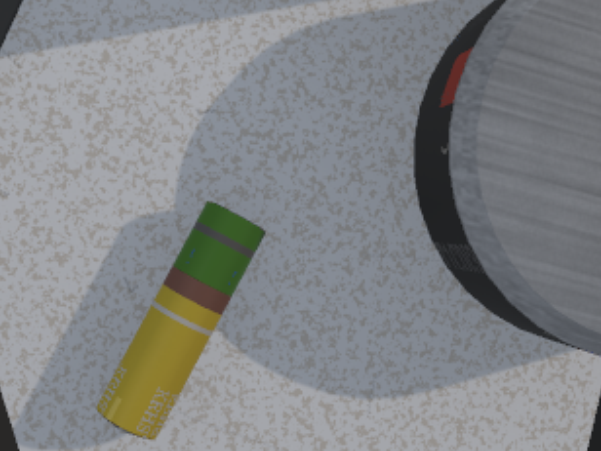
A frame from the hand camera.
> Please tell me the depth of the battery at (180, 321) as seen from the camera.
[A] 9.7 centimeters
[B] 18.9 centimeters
B
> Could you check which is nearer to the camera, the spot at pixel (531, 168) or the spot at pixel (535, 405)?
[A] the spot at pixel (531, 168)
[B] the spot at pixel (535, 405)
A
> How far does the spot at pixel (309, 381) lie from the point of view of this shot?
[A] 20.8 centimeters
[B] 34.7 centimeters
A
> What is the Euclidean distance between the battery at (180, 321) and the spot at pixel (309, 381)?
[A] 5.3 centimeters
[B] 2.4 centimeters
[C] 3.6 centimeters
C
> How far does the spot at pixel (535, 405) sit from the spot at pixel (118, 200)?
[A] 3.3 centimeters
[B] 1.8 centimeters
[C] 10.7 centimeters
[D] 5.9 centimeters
C
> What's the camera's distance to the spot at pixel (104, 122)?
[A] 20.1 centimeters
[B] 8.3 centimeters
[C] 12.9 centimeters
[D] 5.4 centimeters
A
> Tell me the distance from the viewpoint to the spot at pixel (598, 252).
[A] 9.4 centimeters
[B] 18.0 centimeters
B
